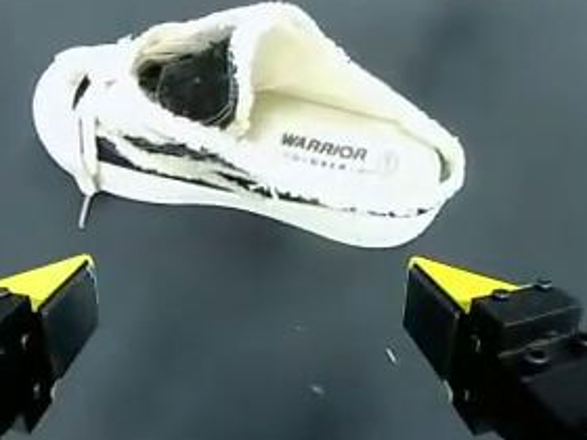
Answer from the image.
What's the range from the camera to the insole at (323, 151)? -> Roughly 25.4 cm.
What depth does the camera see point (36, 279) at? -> Roughly 8.8 cm.
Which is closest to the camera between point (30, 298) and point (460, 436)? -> Point (30, 298).
